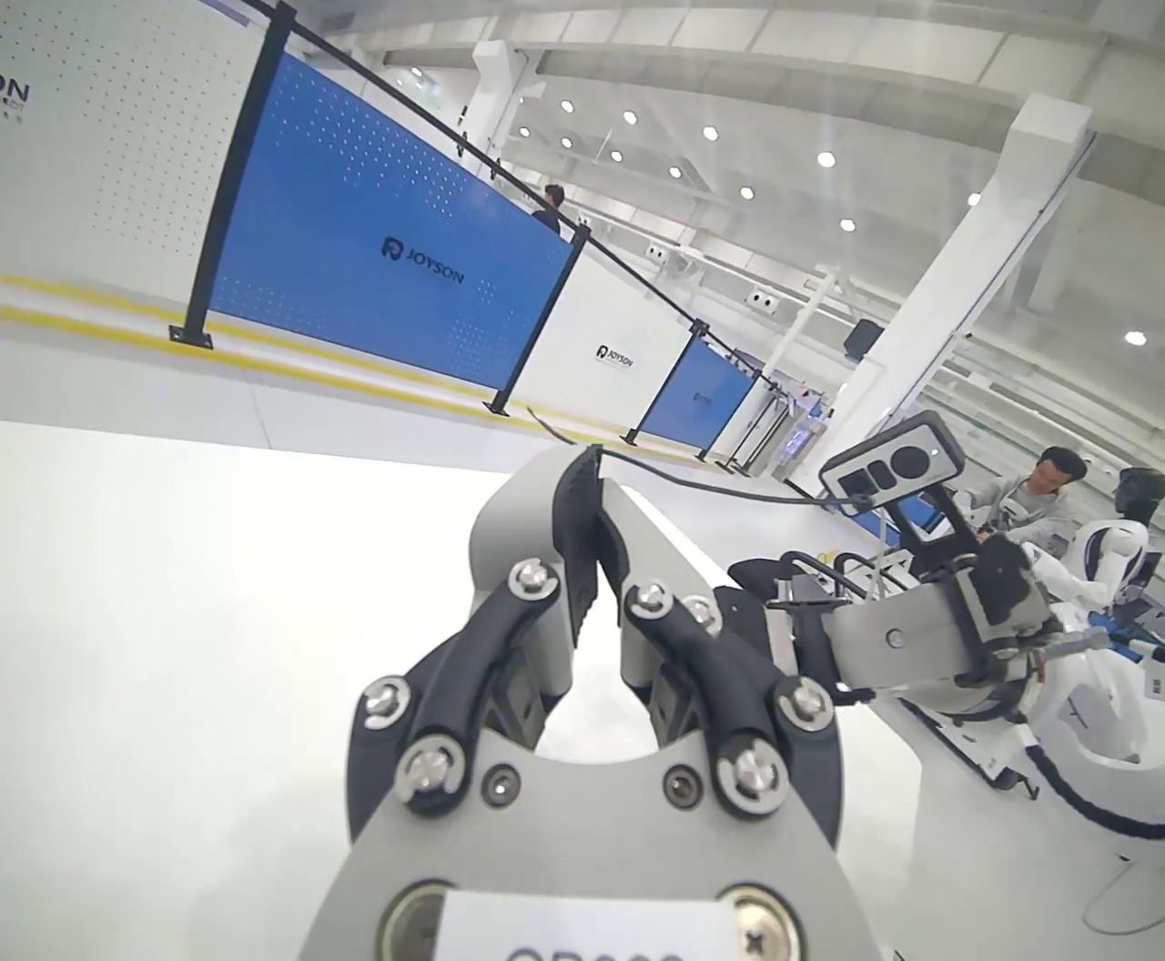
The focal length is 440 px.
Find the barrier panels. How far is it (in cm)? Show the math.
Pixel: (364, 256)
Edges: (242, 179), (556, 280)
Span in the image = √((556 - 242)² + (280 - 179)²) = 330 px
True span ≈ 145.1 cm
Depth = focal length × true span / span in the image = 440 × 145.1 / 330 = 193.5 cm
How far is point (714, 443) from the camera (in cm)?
450.5
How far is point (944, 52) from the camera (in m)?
2.939
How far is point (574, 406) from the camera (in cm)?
322.2
